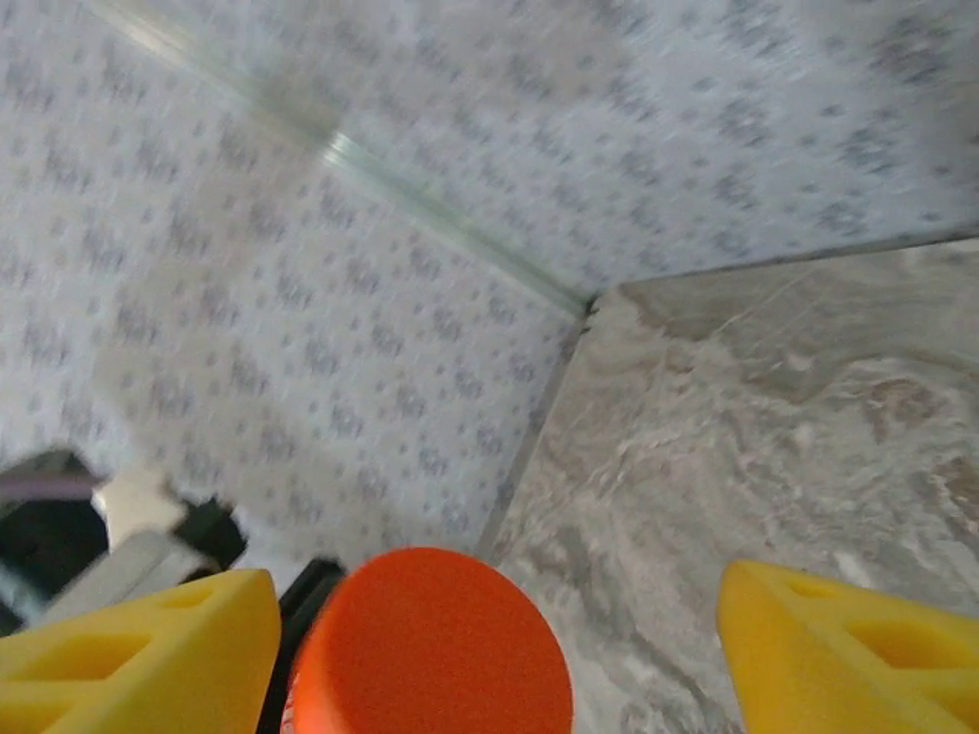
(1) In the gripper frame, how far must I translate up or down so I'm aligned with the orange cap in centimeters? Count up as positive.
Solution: -2.5
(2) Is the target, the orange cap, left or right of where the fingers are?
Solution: left
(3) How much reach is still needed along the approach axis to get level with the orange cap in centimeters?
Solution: 1.2
